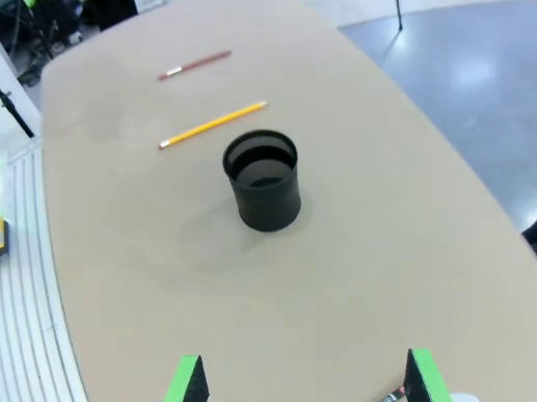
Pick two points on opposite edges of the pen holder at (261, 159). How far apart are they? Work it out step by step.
Actual size ~ 12.3 cm
Edge pixels: (258, 130), (265, 230)
Apparent size = sqrt((265 - 258)**2 + (230 - 130)**2) = 100 px
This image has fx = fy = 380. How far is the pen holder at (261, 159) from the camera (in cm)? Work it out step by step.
Depth = focal length * actual size / apparent size = 380 * 12.3 / 100 = 46.7 cm
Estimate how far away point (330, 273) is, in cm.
45.1
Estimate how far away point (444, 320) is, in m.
0.423
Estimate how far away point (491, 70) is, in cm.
194.5
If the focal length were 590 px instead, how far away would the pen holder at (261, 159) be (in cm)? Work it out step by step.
Depth = focal length * actual size / apparent size = 590 * 12.3 / 100 = 72.6 cm
